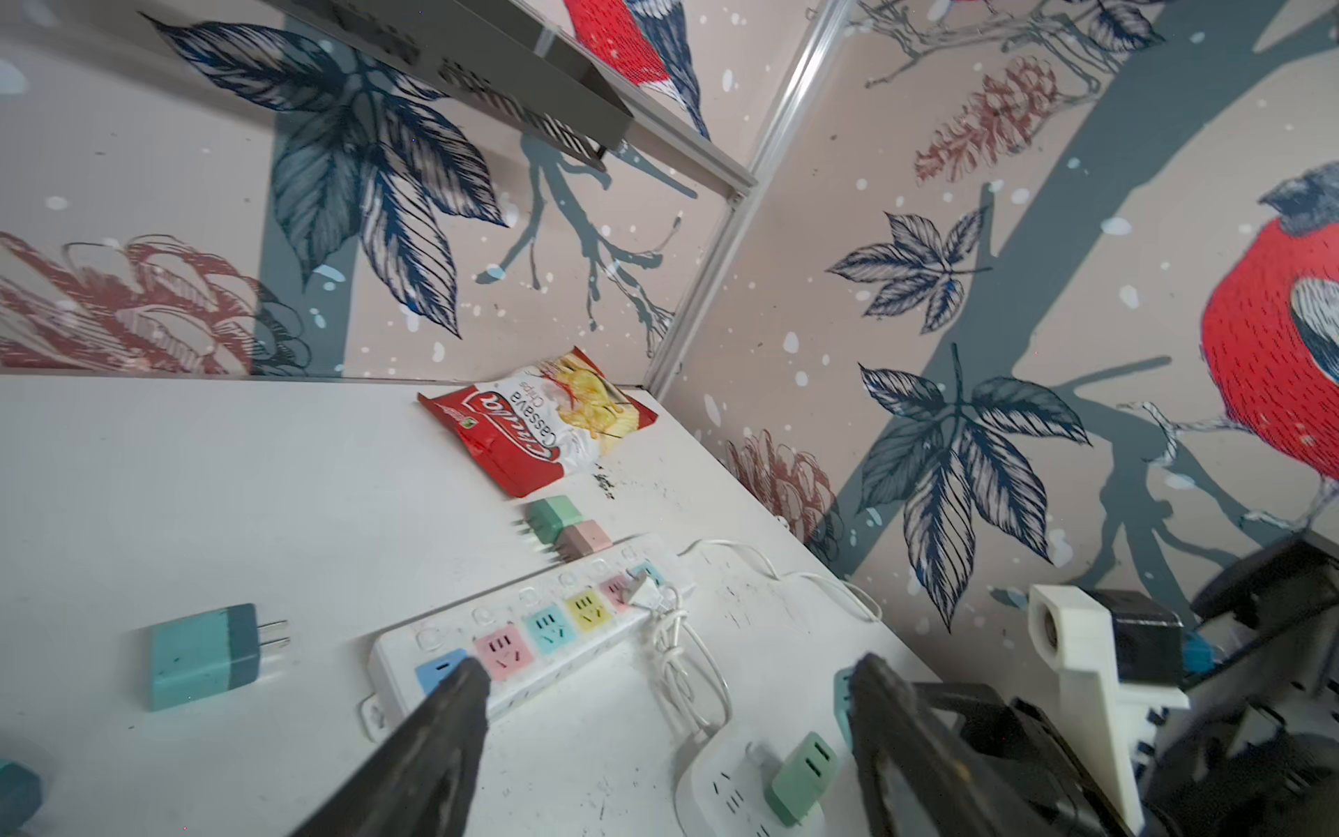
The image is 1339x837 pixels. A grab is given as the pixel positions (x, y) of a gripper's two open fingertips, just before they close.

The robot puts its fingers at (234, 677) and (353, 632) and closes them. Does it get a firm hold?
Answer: No

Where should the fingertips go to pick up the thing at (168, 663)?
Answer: [[119, 686], [277, 644]]

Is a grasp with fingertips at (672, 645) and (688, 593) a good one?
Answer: No

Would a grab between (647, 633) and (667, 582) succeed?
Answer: Yes

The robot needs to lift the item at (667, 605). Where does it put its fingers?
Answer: [[637, 631], [660, 572]]

